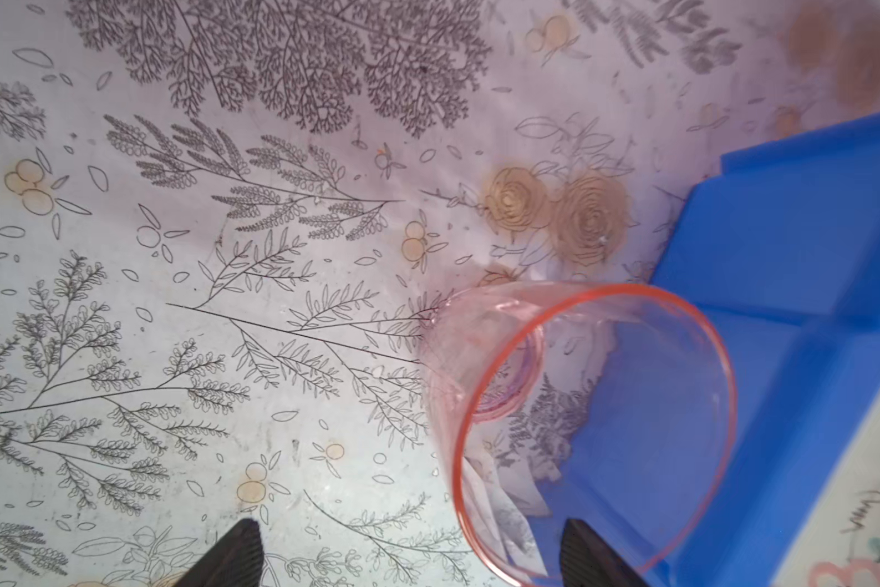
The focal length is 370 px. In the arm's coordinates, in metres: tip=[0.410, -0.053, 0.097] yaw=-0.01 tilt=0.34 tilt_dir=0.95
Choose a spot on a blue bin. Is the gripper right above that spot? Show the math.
Blue bin: at (814, 249)
Where the gripper would land: (372, 403)
Gap right in the image: about 0.139 m
Gap up in the image: about 0.068 m
Image right, in the arm's axes = (cos(yaw), sin(yaw)) = (cos(-0.01), sin(-0.01)) = (1.000, -0.010)
Image up, in the arm's axes = (-sin(yaw), cos(yaw)) = (0.010, 1.000)
Move = gap right * image right + gap up * image up = 0.139 * (1.000, -0.010) + 0.068 * (0.010, 1.000) = (0.140, 0.067) m
Goal = tip + move = (0.410, -0.053) + (0.140, 0.067) = (0.550, 0.014) m
Length of the move = sqrt(0.140^2 + 0.067^2) = 0.155 m
Lined up (within 0.02 m)? 0.155 >= 0.02, so no
